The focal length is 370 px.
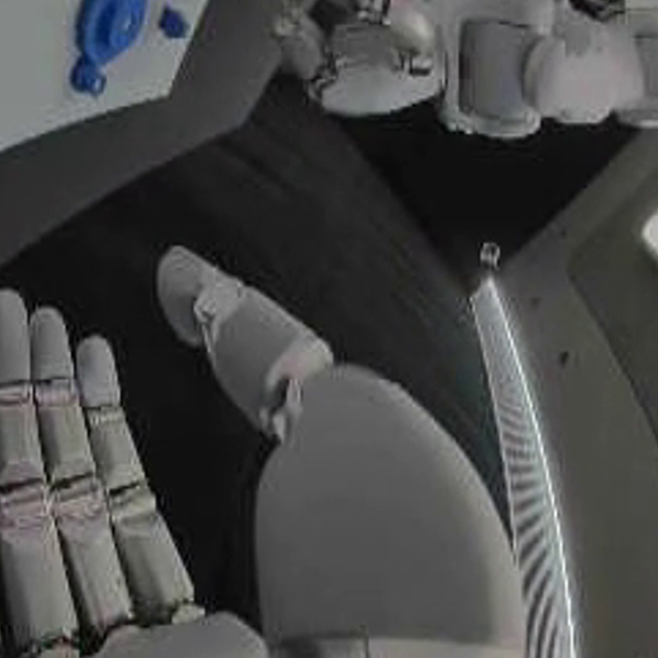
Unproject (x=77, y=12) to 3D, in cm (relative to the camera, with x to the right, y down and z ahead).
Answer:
(-13.6, -16.8, 16.5)

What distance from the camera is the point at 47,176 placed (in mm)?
237

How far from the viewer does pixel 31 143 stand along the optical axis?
19.7cm

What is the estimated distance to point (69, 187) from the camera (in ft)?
0.92

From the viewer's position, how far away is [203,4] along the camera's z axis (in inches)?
11.85

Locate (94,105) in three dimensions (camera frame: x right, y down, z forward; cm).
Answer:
(-17.4, -15.5, 24.0)

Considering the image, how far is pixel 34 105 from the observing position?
6.83 inches

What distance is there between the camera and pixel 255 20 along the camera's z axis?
1.509 feet

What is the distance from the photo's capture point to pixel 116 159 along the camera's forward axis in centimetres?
34.1

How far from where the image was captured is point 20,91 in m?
0.15

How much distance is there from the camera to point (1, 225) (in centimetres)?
20.5

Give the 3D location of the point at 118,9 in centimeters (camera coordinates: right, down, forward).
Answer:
(-11.4, -17.0, 17.9)

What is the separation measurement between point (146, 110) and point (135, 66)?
0.08 m

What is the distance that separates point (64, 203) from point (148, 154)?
6.16 inches
